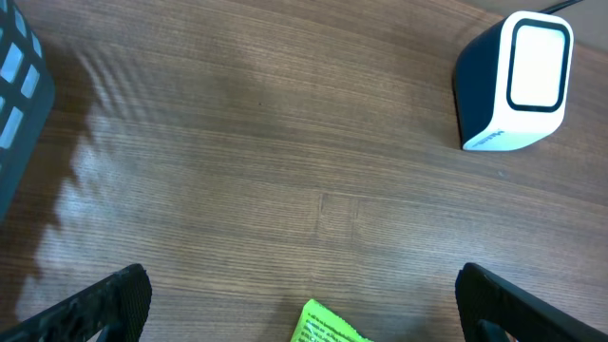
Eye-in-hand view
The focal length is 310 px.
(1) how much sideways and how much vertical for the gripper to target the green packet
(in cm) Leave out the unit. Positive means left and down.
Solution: -1.4, 15.2
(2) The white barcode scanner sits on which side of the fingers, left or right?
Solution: right
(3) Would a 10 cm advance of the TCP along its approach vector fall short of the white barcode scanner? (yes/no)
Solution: yes
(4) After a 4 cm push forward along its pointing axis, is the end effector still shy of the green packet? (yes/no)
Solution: yes
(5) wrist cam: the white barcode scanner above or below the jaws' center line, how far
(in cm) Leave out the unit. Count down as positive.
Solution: -3.0
